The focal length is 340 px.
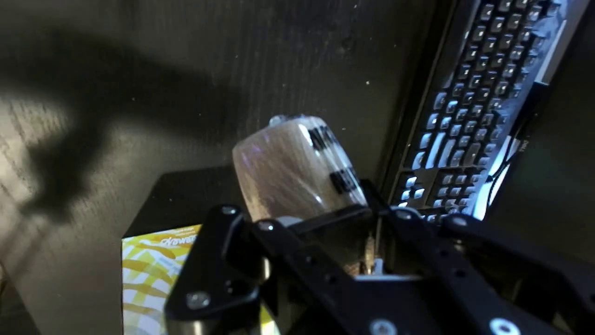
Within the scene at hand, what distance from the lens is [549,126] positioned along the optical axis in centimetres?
30.8

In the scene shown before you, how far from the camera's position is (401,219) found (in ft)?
0.414

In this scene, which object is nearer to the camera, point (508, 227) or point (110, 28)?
point (110, 28)

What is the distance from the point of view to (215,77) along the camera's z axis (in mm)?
277

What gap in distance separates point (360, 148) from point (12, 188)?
0.308 m

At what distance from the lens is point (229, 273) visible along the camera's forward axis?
0.095 metres

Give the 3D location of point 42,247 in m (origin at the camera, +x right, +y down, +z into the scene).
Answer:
(-0.226, 0.070, 0.300)

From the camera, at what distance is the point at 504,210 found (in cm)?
35.5

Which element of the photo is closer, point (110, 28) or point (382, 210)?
point (382, 210)

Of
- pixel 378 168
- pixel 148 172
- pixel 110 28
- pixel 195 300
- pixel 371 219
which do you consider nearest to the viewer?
pixel 195 300

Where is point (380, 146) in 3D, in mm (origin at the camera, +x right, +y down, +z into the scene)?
(89, -24, 373)

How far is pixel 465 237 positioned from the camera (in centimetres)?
11.5

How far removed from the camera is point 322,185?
0.499ft

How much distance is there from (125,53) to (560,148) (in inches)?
14.48

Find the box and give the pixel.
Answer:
(148, 281)

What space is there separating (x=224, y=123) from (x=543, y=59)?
1.019ft

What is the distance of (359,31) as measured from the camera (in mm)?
301

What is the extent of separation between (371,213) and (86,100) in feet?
0.771
